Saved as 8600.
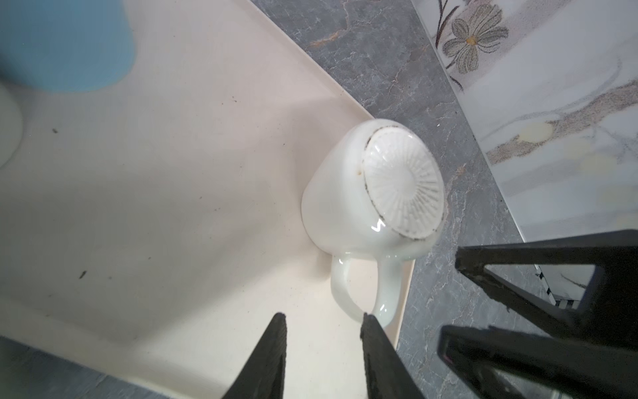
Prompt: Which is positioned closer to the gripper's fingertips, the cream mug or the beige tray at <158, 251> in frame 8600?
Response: cream mug

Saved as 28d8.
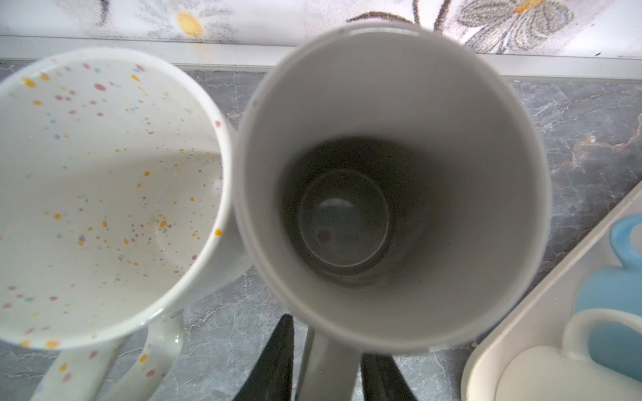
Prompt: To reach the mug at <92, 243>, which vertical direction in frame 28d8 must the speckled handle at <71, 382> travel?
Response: up

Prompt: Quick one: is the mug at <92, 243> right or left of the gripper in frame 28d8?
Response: left

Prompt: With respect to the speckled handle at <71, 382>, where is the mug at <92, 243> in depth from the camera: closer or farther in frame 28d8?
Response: farther

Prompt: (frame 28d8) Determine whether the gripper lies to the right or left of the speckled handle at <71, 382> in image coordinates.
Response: right

